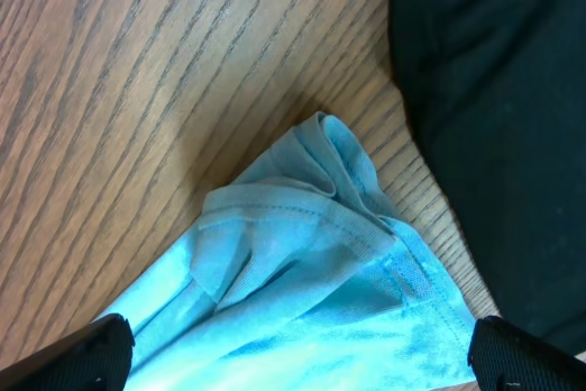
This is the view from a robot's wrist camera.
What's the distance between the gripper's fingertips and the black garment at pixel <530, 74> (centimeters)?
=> 15.1
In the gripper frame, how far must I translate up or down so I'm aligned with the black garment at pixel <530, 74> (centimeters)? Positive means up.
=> 5.6
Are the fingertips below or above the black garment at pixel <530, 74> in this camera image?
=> below
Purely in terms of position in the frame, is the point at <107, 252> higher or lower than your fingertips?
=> higher
